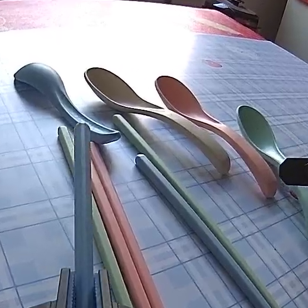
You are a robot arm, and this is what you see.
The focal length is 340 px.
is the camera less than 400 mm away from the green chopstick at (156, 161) yes
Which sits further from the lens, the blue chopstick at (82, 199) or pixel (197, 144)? pixel (197, 144)
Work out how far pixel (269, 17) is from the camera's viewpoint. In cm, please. ~200.0 cm
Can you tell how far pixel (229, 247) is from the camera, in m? ~0.189 m
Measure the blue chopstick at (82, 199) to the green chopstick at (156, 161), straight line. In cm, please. ~9.8 cm
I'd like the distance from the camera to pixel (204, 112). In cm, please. ~29.9 cm
